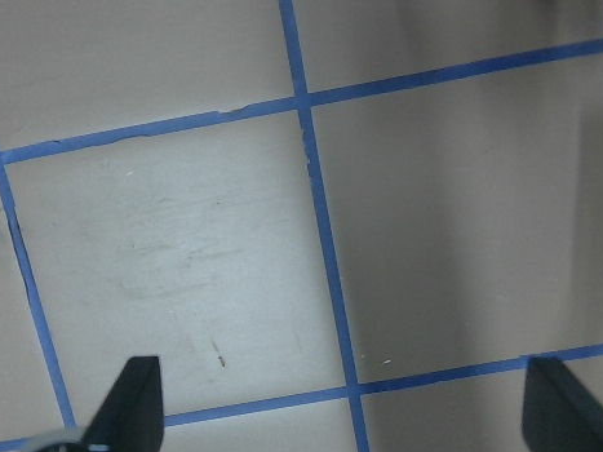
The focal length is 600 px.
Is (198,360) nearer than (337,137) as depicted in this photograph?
No

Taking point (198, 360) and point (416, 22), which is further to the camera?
point (198, 360)

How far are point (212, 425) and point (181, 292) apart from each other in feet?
0.39

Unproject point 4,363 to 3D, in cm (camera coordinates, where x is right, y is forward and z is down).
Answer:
(-24.5, 49.7, 11.4)

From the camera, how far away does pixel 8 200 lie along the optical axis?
1.539ft

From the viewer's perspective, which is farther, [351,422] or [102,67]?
[351,422]

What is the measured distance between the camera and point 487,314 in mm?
486

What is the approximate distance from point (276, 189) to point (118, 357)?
0.19 m

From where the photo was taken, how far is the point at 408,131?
45.7cm

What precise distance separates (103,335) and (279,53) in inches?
10.40

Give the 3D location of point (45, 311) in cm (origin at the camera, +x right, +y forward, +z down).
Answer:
(-20.7, 48.8, 6.9)

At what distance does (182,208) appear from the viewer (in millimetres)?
470

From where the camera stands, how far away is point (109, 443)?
0.11 m

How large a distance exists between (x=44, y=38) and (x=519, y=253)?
15.60 inches

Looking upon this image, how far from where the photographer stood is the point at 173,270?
1.575 ft

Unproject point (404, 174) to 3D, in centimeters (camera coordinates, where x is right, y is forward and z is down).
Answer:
(7.9, 46.3, -3.9)

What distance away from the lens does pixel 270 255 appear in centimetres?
47.7

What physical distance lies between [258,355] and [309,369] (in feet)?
0.14

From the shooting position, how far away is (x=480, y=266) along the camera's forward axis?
0.48 metres

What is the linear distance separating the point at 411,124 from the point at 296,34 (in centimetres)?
10.8

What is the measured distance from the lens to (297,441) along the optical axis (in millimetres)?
510
